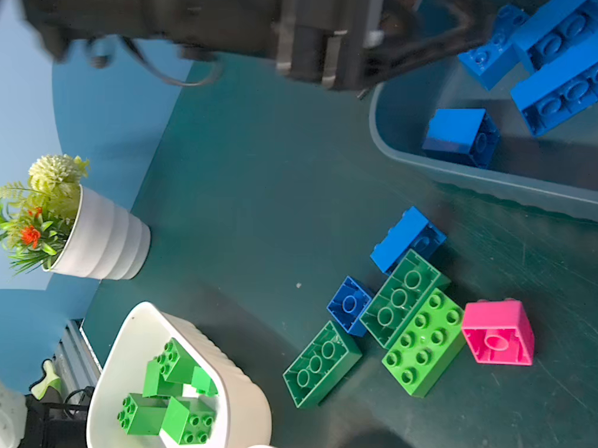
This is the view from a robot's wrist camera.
Input: Horizontal position check: is the blue brick seen at column 597, row 65 right or left of the long green lego seen at column 389, row 313 in the image?
Output: right
Input: Seen from the wrist camera, is moving the green brick seen at column 424, row 351 toward the blue brick seen at column 597, row 65 a move to the right or to the left?
Output: right
Input: On the screen, to get to the blue brick seen at column 597, row 65, which vertical direction does the green brick seen at column 424, row 351 need to take?
Output: up
